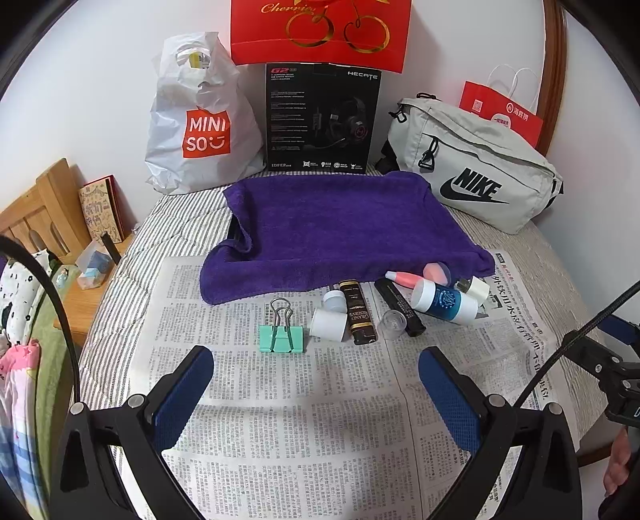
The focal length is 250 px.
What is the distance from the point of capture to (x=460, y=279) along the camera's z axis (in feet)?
0.95

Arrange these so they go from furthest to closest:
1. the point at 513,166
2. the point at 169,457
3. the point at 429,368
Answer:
the point at 513,166, the point at 169,457, the point at 429,368

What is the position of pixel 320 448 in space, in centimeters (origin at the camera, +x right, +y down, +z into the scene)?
(0.3, 13.6, 16.2)

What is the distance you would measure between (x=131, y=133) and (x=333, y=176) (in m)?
0.54

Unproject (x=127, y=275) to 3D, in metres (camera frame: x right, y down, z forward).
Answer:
(-0.276, -0.004, 0.281)

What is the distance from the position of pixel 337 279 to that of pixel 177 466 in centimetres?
25.5

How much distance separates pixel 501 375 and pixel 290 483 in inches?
9.45

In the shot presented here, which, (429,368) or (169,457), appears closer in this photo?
(429,368)

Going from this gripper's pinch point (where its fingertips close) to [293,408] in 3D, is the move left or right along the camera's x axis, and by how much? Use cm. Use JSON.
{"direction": "left", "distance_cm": 2.0}

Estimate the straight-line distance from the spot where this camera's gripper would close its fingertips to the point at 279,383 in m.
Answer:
0.10

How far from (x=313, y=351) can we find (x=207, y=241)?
22.2 cm

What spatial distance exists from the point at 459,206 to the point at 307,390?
43.0 centimetres

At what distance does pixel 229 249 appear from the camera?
264mm

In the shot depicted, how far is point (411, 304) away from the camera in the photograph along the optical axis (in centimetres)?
26.2

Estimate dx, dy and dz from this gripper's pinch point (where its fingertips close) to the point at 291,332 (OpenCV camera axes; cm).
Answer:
(-2.3, 1.7, 9.5)

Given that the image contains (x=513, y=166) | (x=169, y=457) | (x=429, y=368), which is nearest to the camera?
(x=429, y=368)

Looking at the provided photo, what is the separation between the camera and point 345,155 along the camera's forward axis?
455 mm

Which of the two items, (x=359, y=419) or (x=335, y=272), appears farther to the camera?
(x=335, y=272)

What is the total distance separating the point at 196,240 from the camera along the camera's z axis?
0.33 m

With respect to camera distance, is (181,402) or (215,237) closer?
(181,402)

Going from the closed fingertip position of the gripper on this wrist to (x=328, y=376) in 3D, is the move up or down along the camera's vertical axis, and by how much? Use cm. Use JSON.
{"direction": "down", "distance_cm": 5.4}

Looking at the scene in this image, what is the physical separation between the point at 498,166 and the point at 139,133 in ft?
2.67

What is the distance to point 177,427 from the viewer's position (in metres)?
0.07

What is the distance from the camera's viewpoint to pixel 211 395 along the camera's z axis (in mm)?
190

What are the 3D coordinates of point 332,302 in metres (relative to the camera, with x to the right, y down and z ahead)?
(0.017, 0.025, 0.249)

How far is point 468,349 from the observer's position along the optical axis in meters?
0.23

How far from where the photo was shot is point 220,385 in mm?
198
